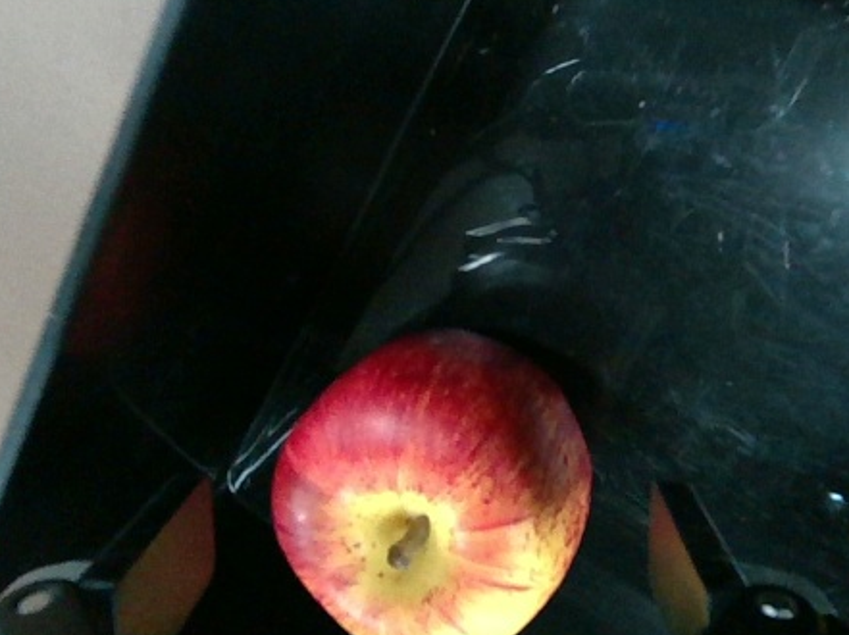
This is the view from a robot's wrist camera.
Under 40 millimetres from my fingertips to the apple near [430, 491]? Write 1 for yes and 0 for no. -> 1
